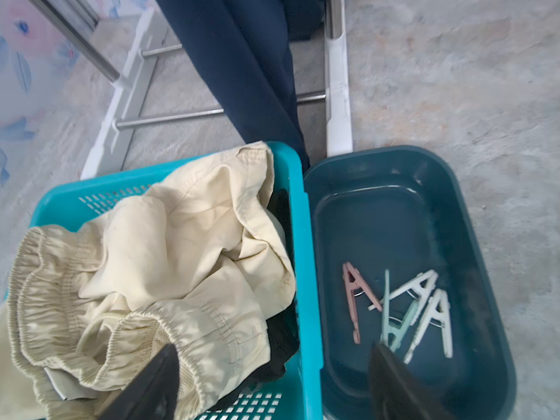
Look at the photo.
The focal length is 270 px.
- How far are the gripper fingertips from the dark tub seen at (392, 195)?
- approx. 29.3 cm
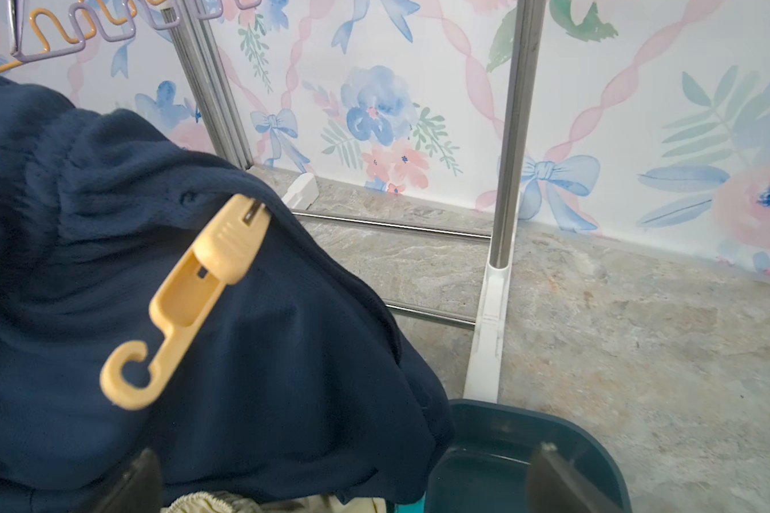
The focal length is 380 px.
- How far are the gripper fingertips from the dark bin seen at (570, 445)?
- approx. 32.9 cm
